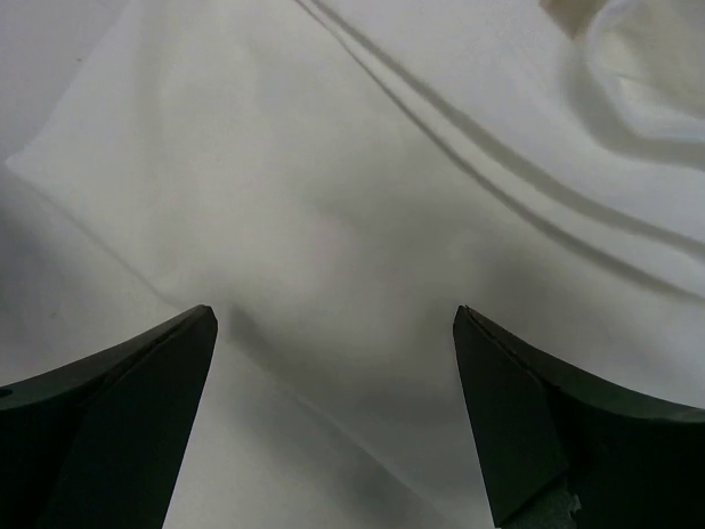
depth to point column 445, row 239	17 cm.
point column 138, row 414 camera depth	10 cm.
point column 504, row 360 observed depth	10 cm.
